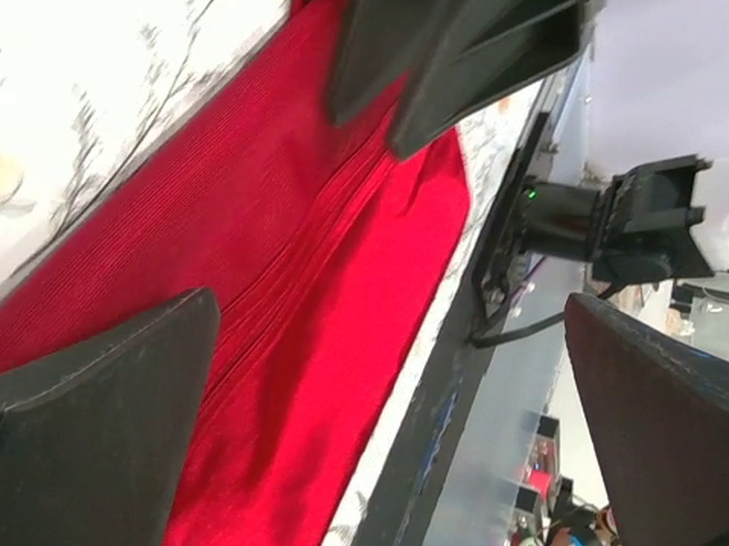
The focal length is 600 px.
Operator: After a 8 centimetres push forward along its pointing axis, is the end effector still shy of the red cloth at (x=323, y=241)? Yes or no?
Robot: no
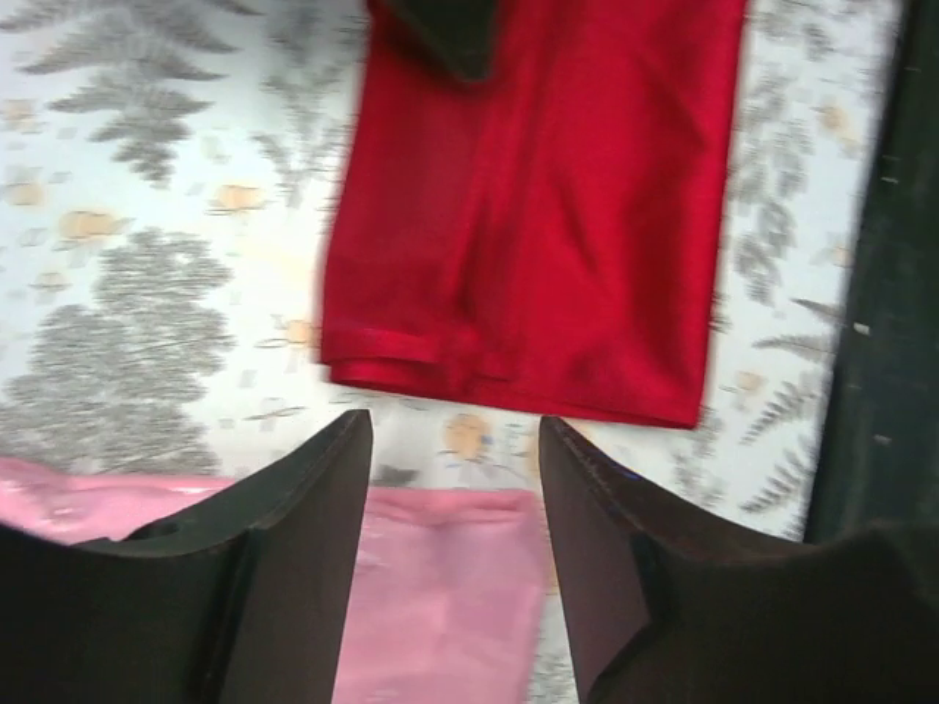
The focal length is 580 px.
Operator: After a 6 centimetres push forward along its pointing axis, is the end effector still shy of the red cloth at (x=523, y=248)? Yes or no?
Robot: yes
